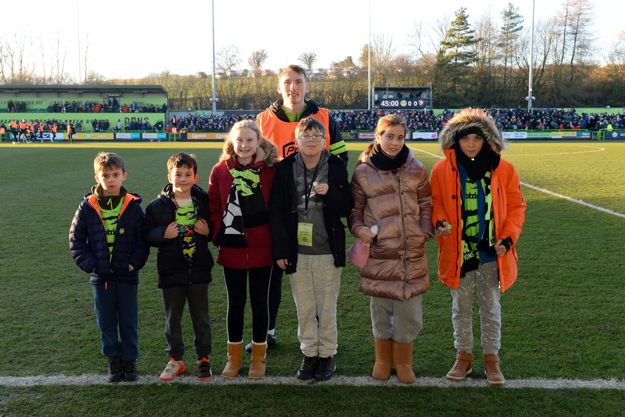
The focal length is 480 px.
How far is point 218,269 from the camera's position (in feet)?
18.7

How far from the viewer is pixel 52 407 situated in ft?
9.24

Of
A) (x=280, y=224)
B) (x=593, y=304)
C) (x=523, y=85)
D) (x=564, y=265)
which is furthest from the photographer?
(x=523, y=85)

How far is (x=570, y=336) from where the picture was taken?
145 inches

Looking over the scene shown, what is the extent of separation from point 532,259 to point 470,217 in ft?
10.1

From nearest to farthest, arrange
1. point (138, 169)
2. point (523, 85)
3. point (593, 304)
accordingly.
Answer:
point (593, 304), point (138, 169), point (523, 85)

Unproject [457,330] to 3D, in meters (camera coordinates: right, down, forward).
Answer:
(0.97, 0.82, 3.23)

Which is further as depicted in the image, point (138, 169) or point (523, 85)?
point (523, 85)

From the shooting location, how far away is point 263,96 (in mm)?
53906

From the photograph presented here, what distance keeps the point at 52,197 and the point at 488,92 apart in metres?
54.2

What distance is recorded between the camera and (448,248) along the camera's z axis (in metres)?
3.20

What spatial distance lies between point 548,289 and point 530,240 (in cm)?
198

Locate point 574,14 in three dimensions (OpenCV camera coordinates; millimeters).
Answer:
(31944, -23635, 58844)

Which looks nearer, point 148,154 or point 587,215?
point 587,215

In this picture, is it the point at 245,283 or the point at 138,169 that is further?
the point at 138,169

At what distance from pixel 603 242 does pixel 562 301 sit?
257cm

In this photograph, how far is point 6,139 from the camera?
3641 centimetres

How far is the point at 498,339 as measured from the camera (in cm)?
317

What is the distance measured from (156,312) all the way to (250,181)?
1.85m

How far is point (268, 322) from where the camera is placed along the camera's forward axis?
332 centimetres

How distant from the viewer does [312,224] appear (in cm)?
318

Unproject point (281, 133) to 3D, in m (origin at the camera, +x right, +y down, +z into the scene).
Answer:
(-0.24, -0.57, 3.68)

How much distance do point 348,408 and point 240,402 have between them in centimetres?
64
